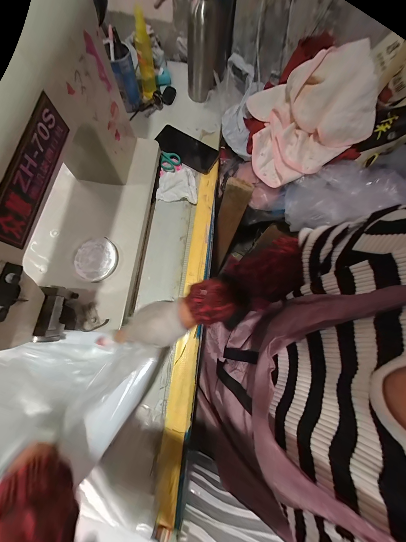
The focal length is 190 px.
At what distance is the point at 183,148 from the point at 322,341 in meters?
0.777

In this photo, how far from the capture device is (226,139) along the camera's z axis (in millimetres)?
551

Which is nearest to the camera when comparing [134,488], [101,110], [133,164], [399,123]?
[101,110]

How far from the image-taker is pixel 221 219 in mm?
634

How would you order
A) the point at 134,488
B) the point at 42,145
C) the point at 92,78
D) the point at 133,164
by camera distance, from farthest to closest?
the point at 133,164, the point at 134,488, the point at 92,78, the point at 42,145

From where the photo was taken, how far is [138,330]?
30.4cm

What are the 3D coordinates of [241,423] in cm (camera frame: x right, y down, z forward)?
(7.4, 29.4, 36.6)

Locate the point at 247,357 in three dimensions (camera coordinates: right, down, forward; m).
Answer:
(0.097, 0.189, 0.415)

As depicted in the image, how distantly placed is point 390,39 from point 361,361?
2.647ft

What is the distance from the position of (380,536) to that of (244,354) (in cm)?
32.1

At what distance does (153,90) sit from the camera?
0.532m

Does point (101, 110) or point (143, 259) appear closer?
point (101, 110)

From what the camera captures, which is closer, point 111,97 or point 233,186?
point 111,97

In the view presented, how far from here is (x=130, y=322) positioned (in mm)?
322

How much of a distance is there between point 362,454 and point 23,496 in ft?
0.977

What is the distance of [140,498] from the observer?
0.324 metres

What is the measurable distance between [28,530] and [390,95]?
3.319 ft

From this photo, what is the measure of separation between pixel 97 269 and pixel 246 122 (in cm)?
58.7

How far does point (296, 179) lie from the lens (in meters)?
0.554

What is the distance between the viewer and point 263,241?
29.84 inches

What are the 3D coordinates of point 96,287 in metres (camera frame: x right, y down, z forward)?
(-0.207, 0.031, 0.367)

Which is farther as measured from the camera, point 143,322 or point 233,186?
point 233,186

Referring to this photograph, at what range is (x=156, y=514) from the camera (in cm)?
31.9
